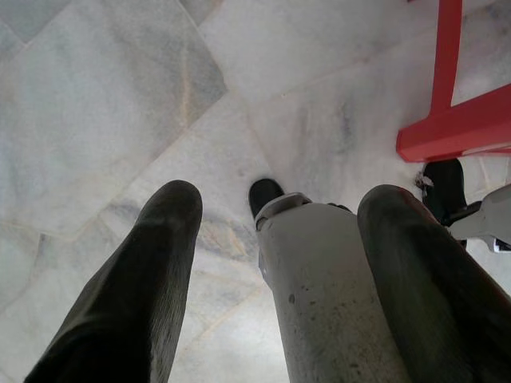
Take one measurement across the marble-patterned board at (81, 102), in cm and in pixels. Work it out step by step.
Physical span ~ 31.7 cm
Edges: (28, 47), (143, 168)
Span in the image = sqrt((143 - 28)**2 + (168 - 47)**2) = 167 px
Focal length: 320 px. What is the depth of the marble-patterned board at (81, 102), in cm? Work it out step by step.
Distance = focal length * physical span / span in the image = 320 * 31.7 / 167 = 60.7 cm
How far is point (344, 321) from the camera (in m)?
0.098
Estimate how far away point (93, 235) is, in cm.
63.9
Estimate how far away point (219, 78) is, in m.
0.601
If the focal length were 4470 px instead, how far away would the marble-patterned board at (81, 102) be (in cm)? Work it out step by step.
Distance = focal length * physical span / span in the image = 4470 * 31.7 / 167 = 848.5 cm
